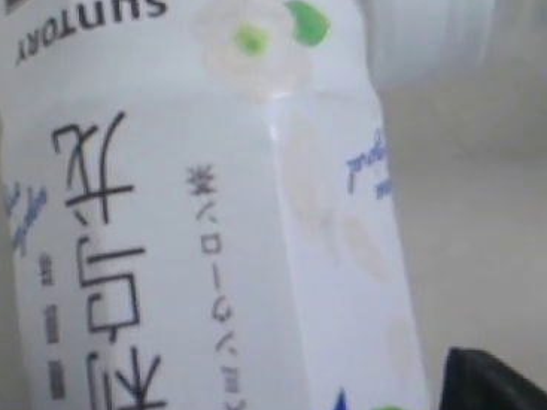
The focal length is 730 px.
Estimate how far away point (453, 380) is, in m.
0.113
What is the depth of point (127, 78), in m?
0.100
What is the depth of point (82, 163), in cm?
10.0
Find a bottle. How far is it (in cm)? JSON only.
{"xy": [231, 403], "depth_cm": 9.2}
